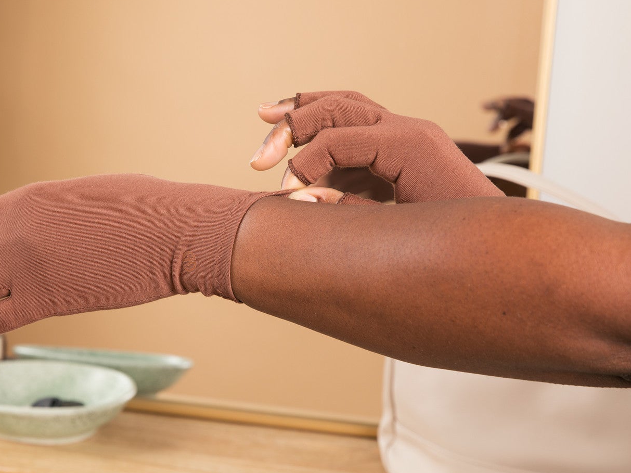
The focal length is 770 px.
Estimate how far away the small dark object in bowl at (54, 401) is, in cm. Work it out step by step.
Edges: (31, 403), (84, 403)
Actual size ≈ 7.0 cm
Size in the image = 84 - 31 = 53 px
Depth = focal length × actual size / size in the image = 770 × 7.0 / 53 = 101.7 cm
